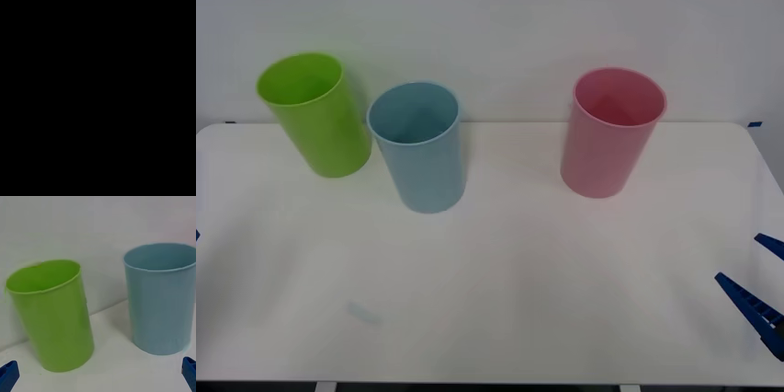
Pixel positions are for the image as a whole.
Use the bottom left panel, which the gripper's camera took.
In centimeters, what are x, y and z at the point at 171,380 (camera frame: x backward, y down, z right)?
(-44.5, 18.2, 15.5)

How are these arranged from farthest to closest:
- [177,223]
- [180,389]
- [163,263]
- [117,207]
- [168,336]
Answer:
[177,223]
[117,207]
[163,263]
[168,336]
[180,389]

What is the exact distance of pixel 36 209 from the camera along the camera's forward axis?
0.521 m

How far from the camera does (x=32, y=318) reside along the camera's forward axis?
44.2cm

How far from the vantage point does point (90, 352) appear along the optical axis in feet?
1.783

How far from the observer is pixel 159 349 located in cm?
50.7

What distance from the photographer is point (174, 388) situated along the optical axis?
42.5 cm

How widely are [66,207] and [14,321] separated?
0.333 metres

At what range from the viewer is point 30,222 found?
0.526 m

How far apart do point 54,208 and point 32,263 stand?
5.73 inches

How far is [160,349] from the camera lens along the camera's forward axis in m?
0.504

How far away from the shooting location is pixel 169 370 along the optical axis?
468mm

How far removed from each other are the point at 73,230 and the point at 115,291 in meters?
0.238

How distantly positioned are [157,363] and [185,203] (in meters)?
0.502

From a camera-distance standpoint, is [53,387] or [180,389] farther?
[53,387]

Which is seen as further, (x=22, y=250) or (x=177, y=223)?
(x=177, y=223)

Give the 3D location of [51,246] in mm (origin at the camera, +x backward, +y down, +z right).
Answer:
(-568, -123, -121)

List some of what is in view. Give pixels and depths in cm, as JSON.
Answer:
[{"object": "lime green bin", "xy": [53, 317], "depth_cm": 43.8}, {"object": "light blue bin", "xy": [161, 301], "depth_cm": 43.4}]
